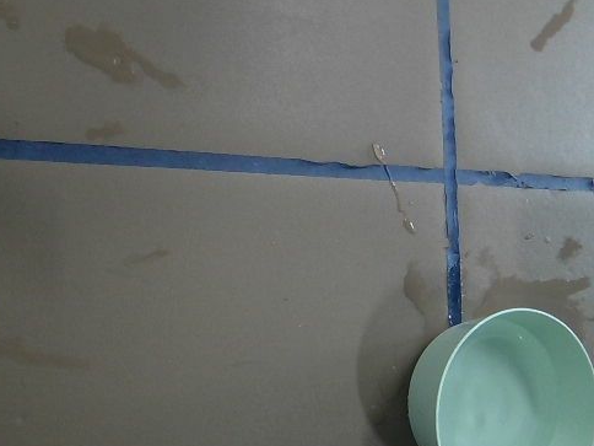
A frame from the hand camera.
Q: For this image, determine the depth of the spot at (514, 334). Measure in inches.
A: About 14.4 inches
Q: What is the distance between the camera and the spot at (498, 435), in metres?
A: About 0.365 metres
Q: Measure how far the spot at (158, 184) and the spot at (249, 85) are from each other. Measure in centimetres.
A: About 8.0 centimetres
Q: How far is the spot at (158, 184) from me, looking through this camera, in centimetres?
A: About 30.6 centimetres
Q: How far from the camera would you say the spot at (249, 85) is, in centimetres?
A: About 33.2 centimetres
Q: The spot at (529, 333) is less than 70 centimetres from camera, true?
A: Yes
